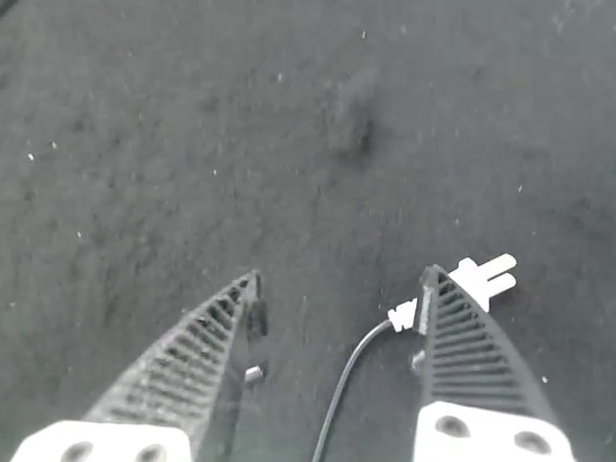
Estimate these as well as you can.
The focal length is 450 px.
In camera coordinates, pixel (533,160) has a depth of 206mm.
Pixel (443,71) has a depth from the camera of 217mm.
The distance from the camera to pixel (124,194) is 197mm.
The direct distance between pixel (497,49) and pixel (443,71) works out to 30mm.
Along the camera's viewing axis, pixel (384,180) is 202mm out.
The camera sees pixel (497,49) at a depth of 221mm.
